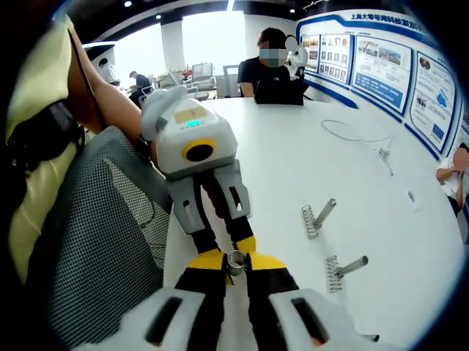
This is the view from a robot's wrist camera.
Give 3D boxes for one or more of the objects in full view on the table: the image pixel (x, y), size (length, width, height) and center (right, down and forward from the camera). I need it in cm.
- metal rod: [330, 204], [1.3, 1.0, 5.8], [12.1, 5.4, 18.0] cm

